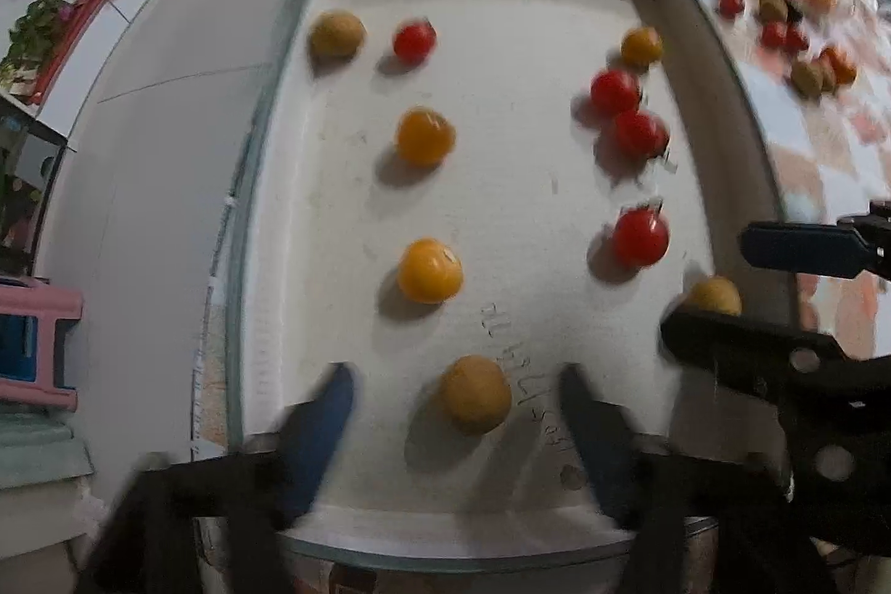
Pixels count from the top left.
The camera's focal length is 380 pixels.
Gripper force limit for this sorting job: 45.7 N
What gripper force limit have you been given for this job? 45.7 N
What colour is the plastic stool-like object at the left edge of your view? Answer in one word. Pink
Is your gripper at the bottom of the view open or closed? Open
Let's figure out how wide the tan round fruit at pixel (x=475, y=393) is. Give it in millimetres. 23mm
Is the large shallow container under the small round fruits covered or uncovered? Uncovered
